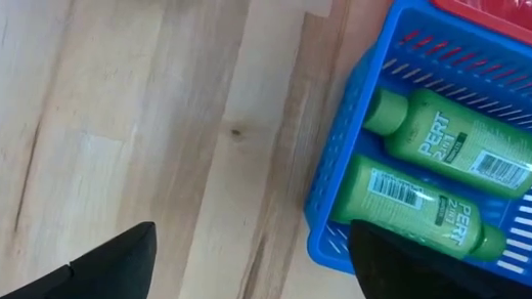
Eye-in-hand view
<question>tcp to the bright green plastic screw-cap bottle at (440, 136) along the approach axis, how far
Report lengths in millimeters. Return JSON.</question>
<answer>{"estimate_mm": 69}</answer>
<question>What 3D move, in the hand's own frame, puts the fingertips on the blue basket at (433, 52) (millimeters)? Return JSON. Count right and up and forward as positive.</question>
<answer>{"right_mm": 84, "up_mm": 58, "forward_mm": 68}</answer>
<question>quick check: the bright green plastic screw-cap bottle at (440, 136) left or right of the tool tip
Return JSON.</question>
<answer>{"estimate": "right"}</answer>
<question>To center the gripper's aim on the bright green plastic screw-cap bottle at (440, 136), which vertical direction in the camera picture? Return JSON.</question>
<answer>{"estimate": "up"}</answer>
